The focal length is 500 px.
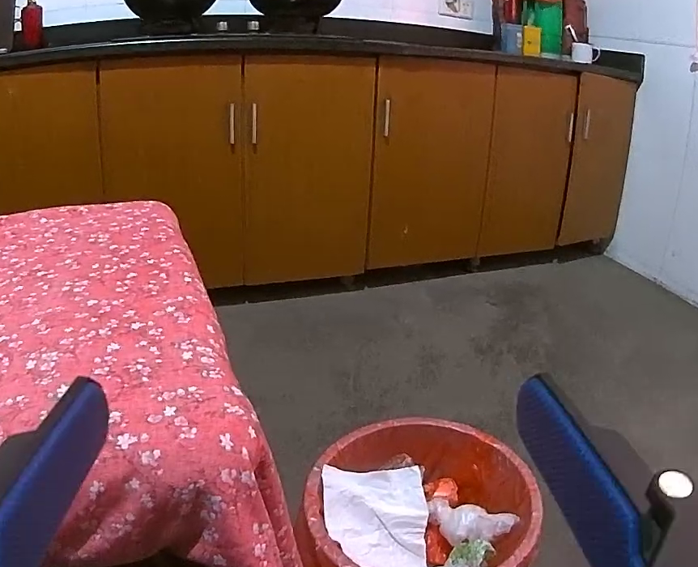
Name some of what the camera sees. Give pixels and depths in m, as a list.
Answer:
- red trash basket (517, 513): 0.548 m

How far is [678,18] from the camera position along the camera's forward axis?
1380 millimetres

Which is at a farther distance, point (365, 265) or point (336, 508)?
point (365, 265)

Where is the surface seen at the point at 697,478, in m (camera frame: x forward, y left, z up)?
(0.836, -0.769, -0.441)

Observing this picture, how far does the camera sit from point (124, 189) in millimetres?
1198

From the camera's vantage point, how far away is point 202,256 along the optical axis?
4.465ft

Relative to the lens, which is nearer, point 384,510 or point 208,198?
point 384,510

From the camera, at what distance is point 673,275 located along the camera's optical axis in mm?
1648

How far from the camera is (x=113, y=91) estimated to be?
108.2 centimetres

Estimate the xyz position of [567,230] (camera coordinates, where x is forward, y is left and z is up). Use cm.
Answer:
(180.4, -85.3, 19.3)

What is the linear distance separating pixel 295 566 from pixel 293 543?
0.032m

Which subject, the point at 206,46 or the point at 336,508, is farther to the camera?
the point at 206,46

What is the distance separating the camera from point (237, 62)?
116.6 centimetres

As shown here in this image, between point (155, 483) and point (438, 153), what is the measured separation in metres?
1.367

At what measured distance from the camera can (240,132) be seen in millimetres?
1249

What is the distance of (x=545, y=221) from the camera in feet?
5.736

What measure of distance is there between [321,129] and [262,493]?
1149 millimetres

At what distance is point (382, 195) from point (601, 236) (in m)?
1.057
